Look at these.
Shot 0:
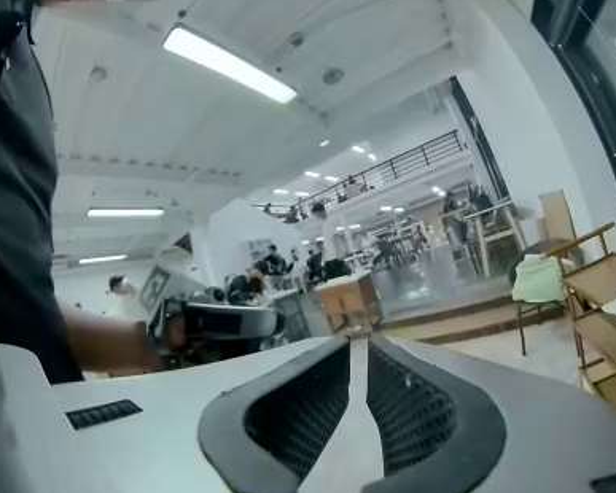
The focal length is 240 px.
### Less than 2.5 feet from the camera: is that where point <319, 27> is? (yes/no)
no

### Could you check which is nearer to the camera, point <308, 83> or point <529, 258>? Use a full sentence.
When point <308, 83> and point <529, 258> are compared by distance to the camera, the closer is point <529, 258>.

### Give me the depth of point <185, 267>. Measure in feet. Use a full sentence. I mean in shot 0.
Along the camera's viewing axis, point <185, 267> is 16.2 feet out.

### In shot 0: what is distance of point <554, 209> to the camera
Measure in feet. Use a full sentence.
From where the picture was taken, point <554, 209> is about 4.1 feet away.

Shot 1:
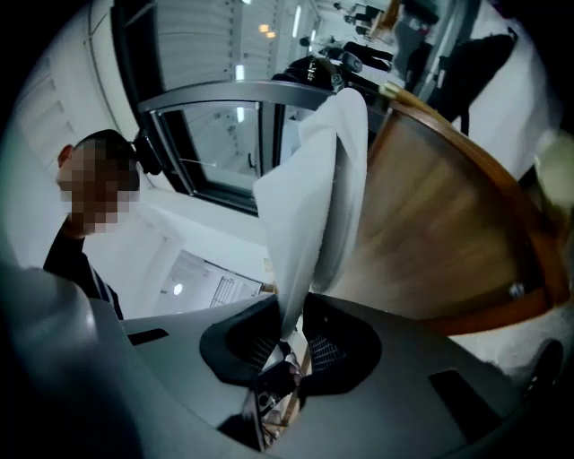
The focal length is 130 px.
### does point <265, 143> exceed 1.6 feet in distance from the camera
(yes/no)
yes

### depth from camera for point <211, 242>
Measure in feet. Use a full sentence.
In camera coordinates, point <211, 242> has a depth of 4.7 feet.

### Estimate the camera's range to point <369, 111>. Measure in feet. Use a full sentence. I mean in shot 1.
Point <369, 111> has a depth from the camera of 1.2 feet.

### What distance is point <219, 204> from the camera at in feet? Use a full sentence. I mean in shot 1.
The depth of point <219, 204> is 3.8 feet.

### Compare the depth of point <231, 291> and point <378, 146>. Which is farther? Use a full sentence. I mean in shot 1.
Of point <231, 291> and point <378, 146>, the more remote from the camera is point <231, 291>.

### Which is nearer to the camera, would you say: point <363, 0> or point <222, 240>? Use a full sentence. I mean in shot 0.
For point <363, 0> versus point <222, 240>, closer to the camera is point <363, 0>.

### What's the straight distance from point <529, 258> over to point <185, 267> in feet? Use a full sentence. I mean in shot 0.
distance from point <529, 258> to point <185, 267> is roughly 18.1 feet

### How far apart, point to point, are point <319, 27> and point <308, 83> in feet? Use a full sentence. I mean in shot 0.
The direct distance between point <319, 27> and point <308, 83> works out to 2.3 feet.

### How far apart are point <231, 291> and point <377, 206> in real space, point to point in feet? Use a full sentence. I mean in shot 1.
The estimated distance from point <377, 206> to point <231, 291> is 19.5 feet.

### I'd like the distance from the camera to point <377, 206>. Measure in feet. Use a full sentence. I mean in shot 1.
The camera is separated from point <377, 206> by 0.7 feet.

